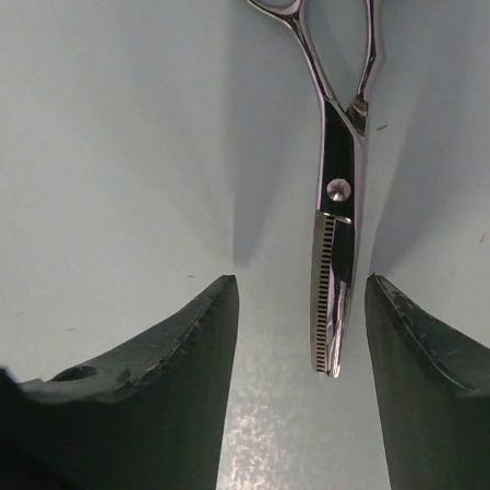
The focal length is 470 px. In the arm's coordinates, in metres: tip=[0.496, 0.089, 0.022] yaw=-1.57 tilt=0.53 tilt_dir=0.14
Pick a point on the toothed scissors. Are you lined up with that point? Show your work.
Toothed scissors: pixel (336, 184)
Spot straight below the gripper: (302, 277)
Gap right in the image ≈ 0.011 m
Gap up in the image ≈ 0.033 m
Image right, in the arm's axes = (cos(yaw), sin(yaw)) = (cos(-1.57), sin(-1.57)) = (0.001, -1.000)
Image up, in the arm's axes = (-sin(yaw), cos(yaw)) = (1.000, 0.001)
Move = gap right · image right + gap up · image up = 0.011 · (0.001, -1.000) + 0.033 · (1.000, 0.001) = (0.033, -0.011) m
Goal = tip + move = (0.496, 0.089) + (0.033, -0.011) = (0.529, 0.078) m
Distance to move = √(0.033² + (-0.011)²) = 0.035 m
Lined up (within 0.02 m)? 0.035 ≥ 0.02, so no
